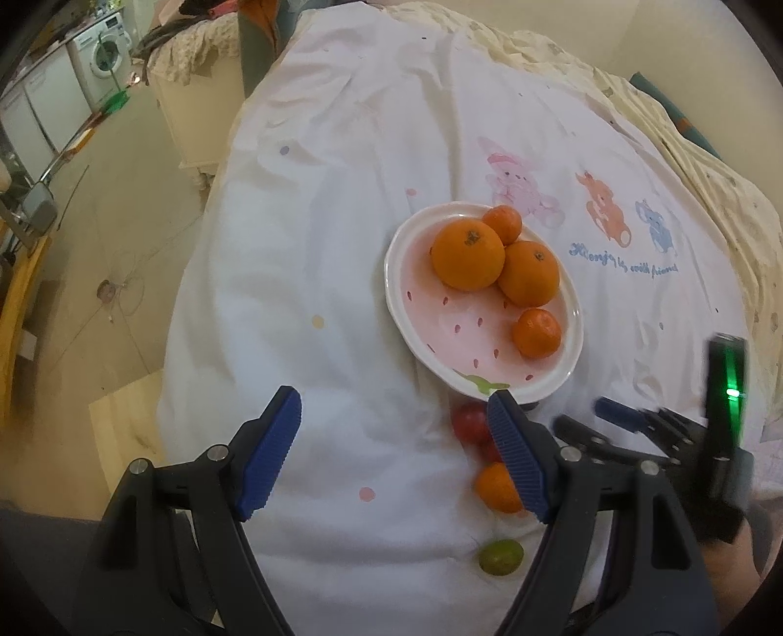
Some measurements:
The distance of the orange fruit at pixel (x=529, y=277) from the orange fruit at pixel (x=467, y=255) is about 6 centimeters.
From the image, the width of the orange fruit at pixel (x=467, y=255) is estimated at 6 centimeters.
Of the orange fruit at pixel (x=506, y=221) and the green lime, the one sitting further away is the orange fruit.
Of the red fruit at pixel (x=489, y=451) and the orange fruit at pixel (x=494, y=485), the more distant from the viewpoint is the red fruit.
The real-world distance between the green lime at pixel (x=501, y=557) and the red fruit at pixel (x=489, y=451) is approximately 9 centimeters.
